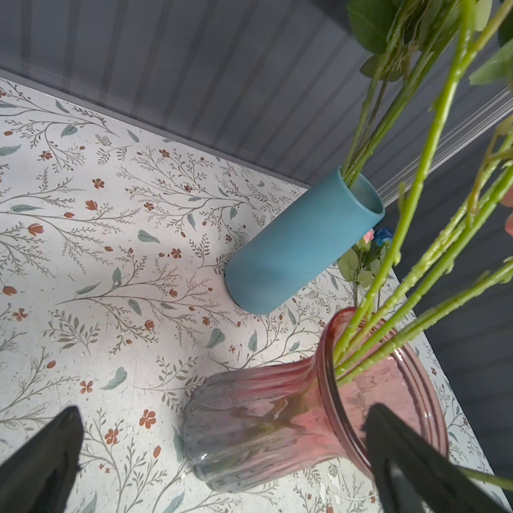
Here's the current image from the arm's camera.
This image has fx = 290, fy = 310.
Operator: What is the lateral distance, with direction, from the gripper tips to the pink vase at <270, 421>? (in metres) Answer in a sentence.
Robot: It comes to 0.036 metres to the right.
Operator: Can you tell me the distance from the gripper's fingers to the blue vase at <330, 218>? (in metres) Answer in a sentence.
Robot: It measures 0.249 metres.
Operator: How far in front of the tool tip does the pink vase at <270, 421> sit along the gripper's pointing direction, ignoring sideways offset? (in metres) Tell me briefly.
Robot: Estimated 0.078 metres.
